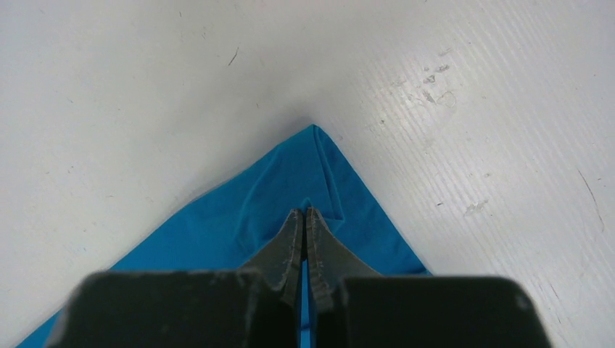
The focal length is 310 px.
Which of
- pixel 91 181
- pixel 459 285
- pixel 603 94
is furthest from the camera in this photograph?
pixel 91 181

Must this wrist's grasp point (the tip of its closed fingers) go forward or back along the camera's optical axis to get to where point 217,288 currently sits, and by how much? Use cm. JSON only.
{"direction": "back", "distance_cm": 11.7}

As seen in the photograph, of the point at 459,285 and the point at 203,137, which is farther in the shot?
the point at 203,137

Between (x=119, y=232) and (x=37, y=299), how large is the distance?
115 millimetres

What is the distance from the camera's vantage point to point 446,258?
228mm

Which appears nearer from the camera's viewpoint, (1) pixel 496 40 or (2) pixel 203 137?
(1) pixel 496 40

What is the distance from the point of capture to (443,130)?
8.26 inches

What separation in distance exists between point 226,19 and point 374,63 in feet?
0.340

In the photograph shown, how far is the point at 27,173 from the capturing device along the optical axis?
25.7cm

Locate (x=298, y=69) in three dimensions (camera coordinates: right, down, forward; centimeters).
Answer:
(-0.5, -7.0, 21.3)

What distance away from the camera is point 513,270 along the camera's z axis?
0.736 ft

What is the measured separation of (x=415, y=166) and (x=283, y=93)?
0.105 meters

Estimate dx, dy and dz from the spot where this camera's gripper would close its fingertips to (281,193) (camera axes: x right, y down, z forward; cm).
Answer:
(-1.6, -0.2, 7.7)

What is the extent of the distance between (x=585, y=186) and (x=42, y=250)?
1.394ft

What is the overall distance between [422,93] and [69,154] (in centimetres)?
27.0

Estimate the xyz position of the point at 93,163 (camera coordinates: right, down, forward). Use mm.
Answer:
(-168, -7, 248)

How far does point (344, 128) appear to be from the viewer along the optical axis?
218mm

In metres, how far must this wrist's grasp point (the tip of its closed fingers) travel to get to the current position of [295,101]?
0.096

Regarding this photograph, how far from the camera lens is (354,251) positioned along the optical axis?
22.6 cm

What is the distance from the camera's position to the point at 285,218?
229 mm

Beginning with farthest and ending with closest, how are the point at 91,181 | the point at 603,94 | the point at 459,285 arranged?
the point at 91,181 > the point at 603,94 > the point at 459,285

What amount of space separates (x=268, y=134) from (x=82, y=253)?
0.196m

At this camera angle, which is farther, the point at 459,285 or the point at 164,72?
the point at 164,72

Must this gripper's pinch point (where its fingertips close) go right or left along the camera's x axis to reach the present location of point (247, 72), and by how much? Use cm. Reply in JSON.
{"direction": "left", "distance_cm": 3.9}

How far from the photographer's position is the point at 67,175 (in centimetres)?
25.3

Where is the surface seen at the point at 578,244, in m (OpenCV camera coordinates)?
(0.190, 0.051, 0.215)

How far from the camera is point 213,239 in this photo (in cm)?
24.4
